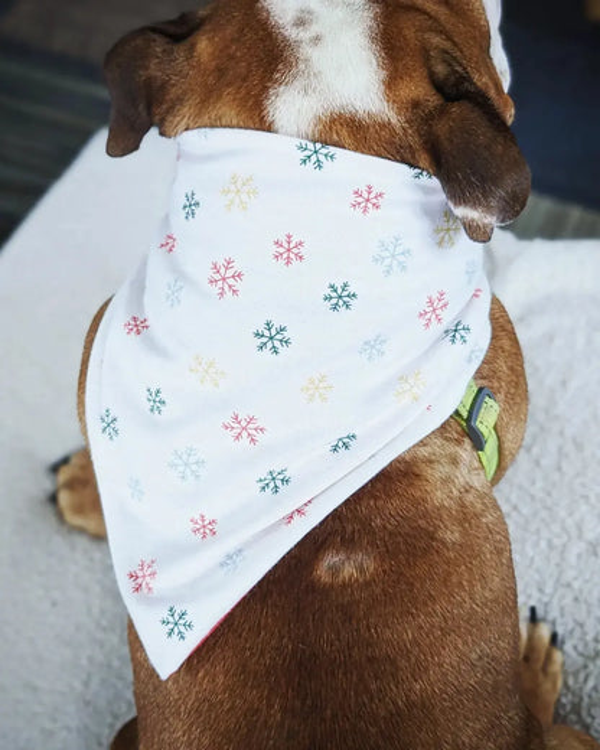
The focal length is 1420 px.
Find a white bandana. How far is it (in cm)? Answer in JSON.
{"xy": [268, 364], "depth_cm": 85.7}
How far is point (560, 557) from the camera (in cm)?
106.8
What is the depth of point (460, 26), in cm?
88.4
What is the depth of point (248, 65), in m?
0.856
